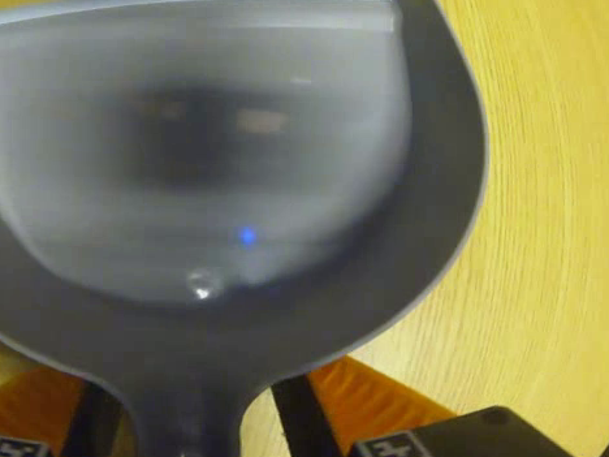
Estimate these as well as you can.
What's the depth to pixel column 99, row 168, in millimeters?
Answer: 137 mm.
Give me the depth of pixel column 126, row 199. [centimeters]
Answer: 13.9 cm.
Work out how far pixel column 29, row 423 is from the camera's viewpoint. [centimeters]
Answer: 8.1 cm.
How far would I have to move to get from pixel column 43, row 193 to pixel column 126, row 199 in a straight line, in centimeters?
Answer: 3.4 cm.
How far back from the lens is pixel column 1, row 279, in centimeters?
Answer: 11.1 cm.
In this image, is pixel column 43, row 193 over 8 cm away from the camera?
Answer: Yes.
